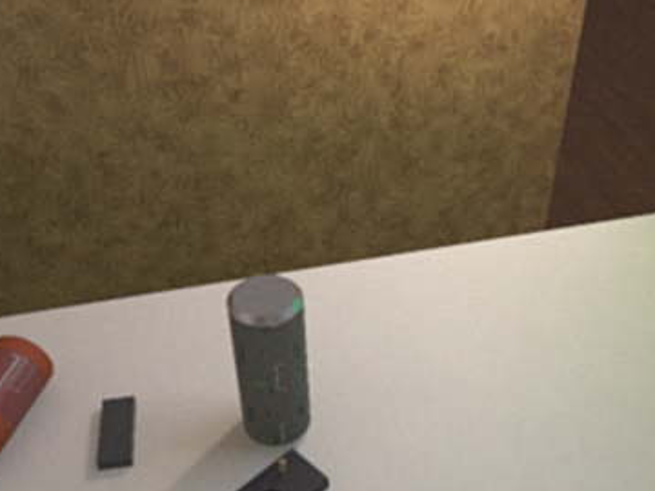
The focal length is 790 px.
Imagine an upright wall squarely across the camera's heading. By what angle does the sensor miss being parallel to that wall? 37 deg
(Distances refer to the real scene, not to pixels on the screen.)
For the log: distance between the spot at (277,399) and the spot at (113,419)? 5.6 inches
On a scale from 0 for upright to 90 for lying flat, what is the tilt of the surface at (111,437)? 90 deg
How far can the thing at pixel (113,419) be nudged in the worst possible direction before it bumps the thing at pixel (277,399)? 3.3 inches
